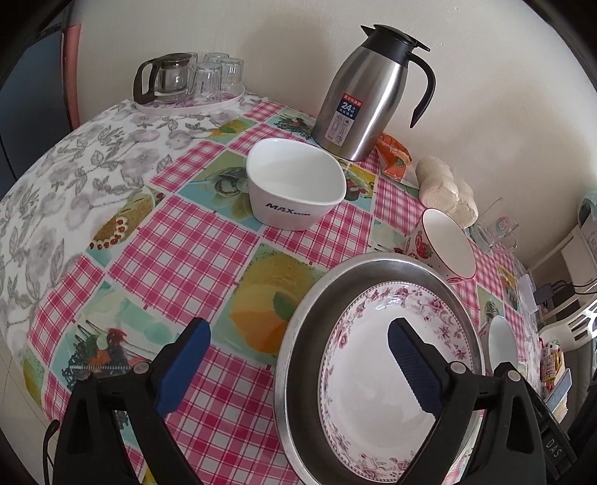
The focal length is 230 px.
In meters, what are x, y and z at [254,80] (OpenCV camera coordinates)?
(-0.111, -0.455, 0.455)

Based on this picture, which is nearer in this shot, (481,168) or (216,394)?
(216,394)

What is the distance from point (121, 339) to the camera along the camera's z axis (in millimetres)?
146

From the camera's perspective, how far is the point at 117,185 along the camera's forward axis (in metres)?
0.222

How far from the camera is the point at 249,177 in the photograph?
204mm

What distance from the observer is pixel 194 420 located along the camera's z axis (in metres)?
0.132

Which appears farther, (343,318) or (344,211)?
(344,211)

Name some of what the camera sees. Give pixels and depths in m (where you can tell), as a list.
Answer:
- pale round bowl [501, 343]
- strawberry bowl [447, 243]: 0.299 m
- steel thermos jug [366, 93]: 0.290 m
- wide steel dish [309, 320]: 0.149 m
- glass pot [186, 78]
- floral plate [373, 377]: 0.167 m

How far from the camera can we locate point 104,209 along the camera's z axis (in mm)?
200

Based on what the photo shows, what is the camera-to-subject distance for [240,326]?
0.625 feet

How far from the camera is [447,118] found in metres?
0.374

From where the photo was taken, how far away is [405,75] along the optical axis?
0.268m

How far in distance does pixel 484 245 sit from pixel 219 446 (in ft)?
1.959

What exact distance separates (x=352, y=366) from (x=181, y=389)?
13.4 centimetres

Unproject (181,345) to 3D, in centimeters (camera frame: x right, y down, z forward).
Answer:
(-4.7, 3.6, 7.9)

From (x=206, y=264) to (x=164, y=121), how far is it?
0.321 m

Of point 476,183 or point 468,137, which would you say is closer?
point 468,137

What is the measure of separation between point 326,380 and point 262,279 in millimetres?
115
